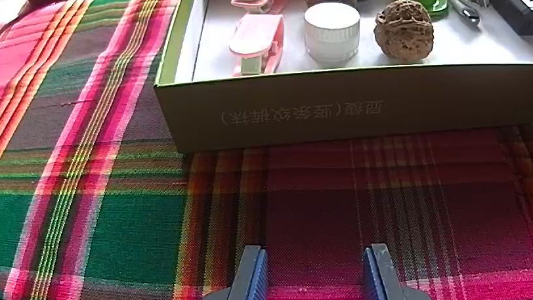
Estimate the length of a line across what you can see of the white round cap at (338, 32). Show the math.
True size ≈ 2.5 cm
Edges: (304, 32), (359, 32)
Size in the image = 359 - 304 = 55 px
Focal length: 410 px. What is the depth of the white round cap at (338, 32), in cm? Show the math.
Distance = focal length · true size / size in the image = 410 · 2.5 / 55 = 18.6 cm
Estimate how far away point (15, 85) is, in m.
0.197
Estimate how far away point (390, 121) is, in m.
0.152
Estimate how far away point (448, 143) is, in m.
0.157
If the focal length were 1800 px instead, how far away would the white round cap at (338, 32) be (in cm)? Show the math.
Distance = focal length · true size / size in the image = 1800 · 2.5 / 55 = 81.8 cm
